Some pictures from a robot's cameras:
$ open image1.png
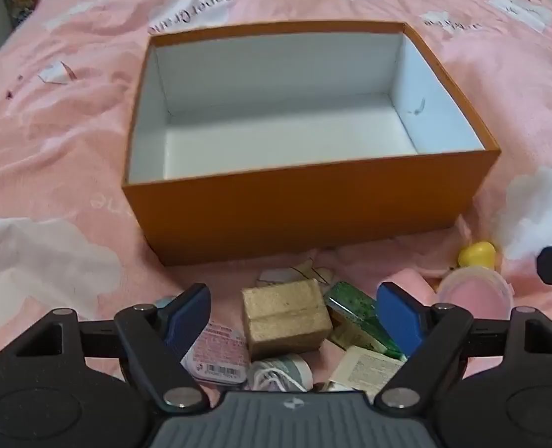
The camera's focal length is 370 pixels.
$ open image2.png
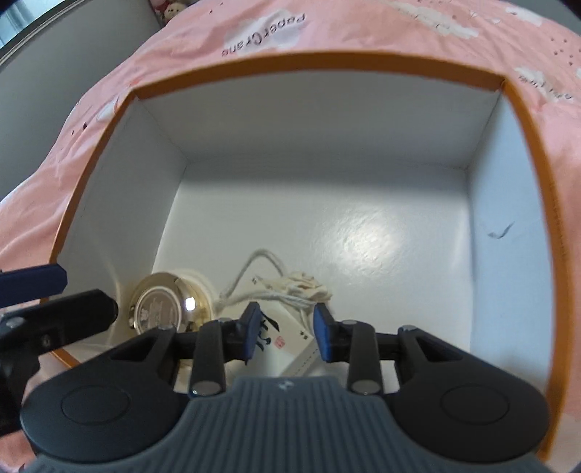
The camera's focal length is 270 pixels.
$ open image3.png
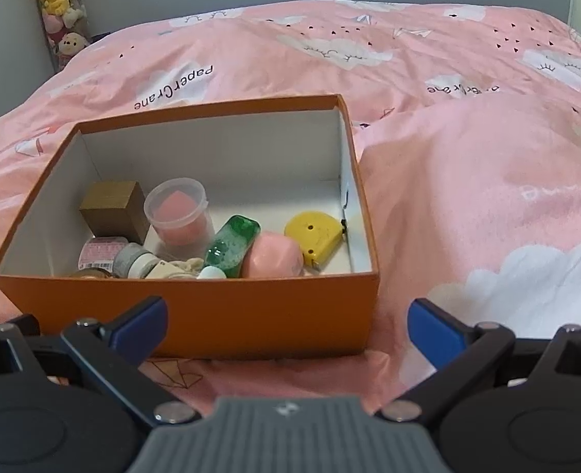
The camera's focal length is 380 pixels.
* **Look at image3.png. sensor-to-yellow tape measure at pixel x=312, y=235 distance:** 0.373 m.
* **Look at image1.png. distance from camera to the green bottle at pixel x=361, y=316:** 0.281 m.
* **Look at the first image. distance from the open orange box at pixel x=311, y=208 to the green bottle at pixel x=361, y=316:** 0.095 m.
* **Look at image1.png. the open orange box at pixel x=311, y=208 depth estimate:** 0.282 m.
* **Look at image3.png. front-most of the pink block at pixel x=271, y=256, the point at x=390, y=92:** The pink block at pixel x=271, y=256.
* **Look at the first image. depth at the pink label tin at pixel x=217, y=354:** 0.268 m.
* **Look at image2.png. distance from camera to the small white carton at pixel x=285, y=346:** 0.159 m.
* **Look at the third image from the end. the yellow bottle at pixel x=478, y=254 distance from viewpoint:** 0.317 m.
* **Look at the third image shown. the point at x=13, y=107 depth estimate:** 1.555 m.
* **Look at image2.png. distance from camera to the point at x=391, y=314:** 0.190 m.
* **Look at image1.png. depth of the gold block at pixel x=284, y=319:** 0.260 m.
